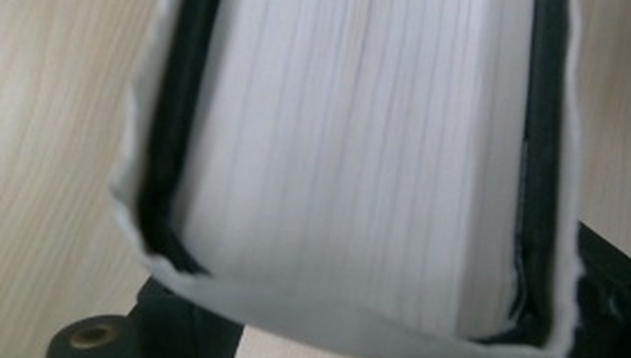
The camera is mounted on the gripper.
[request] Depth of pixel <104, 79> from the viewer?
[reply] 0.299 metres
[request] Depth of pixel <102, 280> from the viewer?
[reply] 0.259 metres
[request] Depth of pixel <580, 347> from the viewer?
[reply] 0.073 metres
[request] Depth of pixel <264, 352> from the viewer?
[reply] 0.242 metres
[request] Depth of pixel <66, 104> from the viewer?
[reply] 0.294 metres
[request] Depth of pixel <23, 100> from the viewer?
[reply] 0.297 metres
